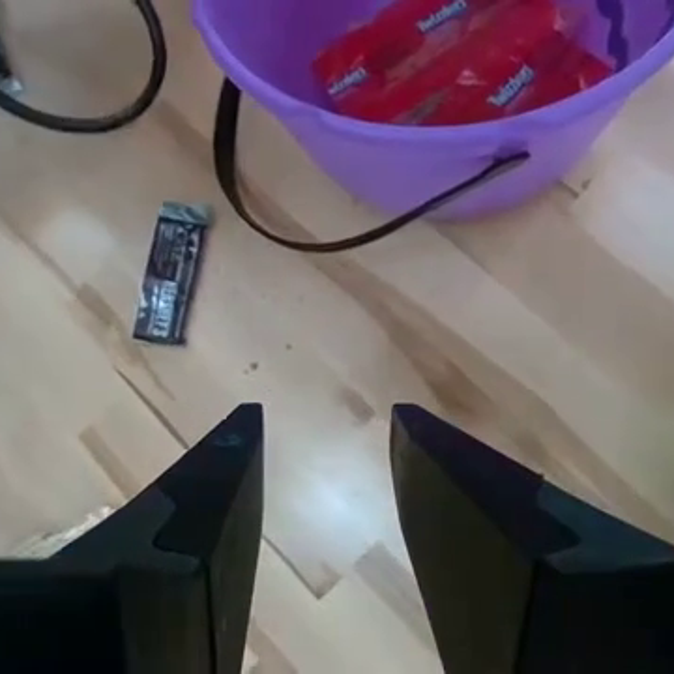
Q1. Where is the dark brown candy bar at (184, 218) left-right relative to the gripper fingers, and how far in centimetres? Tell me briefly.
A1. For the dark brown candy bar: 6.7 centimeters left.

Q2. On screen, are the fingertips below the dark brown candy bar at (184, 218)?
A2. Yes.

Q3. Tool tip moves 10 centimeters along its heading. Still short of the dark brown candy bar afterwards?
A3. Yes

